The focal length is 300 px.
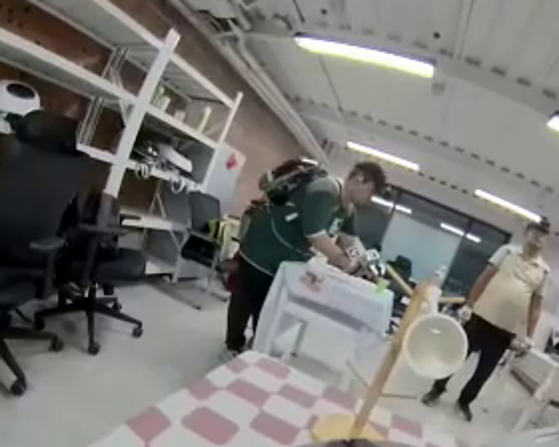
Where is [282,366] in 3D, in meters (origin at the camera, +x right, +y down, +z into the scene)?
(-0.001, 0.348, 0.687)

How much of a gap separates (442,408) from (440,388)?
0.17 metres

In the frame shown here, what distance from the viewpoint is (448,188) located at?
14.060 ft

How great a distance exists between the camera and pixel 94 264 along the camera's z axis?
4.807 feet

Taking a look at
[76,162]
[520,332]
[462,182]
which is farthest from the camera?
[462,182]

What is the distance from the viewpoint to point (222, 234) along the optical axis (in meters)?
2.59

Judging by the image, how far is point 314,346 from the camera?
7.699ft

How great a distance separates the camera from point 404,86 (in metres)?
2.99

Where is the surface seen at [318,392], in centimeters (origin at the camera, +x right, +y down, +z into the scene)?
(8.0, 38.3, 61.1)

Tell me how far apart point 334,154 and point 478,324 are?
3.72 m

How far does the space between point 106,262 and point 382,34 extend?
8.698 feet

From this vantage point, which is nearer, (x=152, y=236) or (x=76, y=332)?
(x=76, y=332)

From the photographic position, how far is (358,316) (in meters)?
1.35

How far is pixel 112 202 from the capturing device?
1.76 meters

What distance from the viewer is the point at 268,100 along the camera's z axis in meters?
4.01

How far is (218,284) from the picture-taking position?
10.909 ft

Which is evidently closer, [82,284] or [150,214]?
[82,284]

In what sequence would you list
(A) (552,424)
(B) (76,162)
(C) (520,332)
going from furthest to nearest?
1. (A) (552,424)
2. (C) (520,332)
3. (B) (76,162)

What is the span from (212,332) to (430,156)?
3608 mm

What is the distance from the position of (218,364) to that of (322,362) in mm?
890

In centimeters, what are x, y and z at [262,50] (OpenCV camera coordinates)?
(-24.2, -201.4, 348.2)

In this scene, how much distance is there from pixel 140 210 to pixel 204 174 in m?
0.72

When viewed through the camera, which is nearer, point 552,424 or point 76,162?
point 76,162
